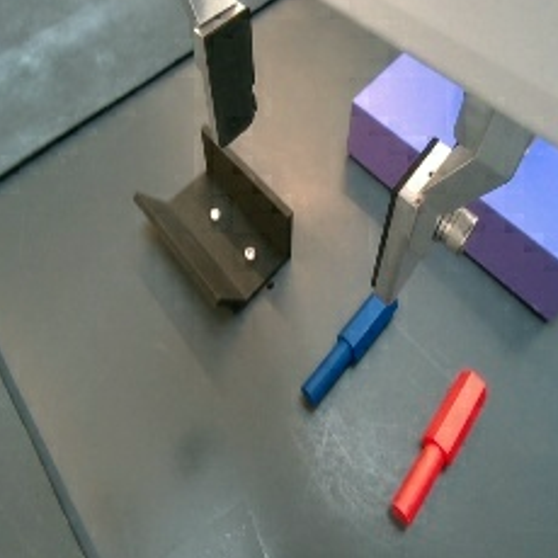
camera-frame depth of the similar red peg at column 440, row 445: 0.265 m
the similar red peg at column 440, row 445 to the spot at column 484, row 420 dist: 0.053 m
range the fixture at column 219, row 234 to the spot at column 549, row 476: 0.304 m
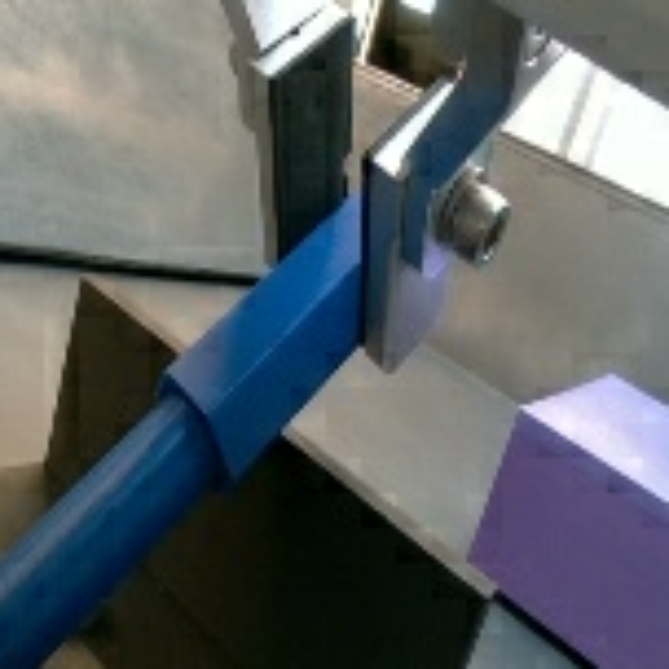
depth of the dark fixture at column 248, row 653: 0.150 m
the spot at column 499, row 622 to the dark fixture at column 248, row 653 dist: 0.120 m
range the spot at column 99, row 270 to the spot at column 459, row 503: 0.214 m
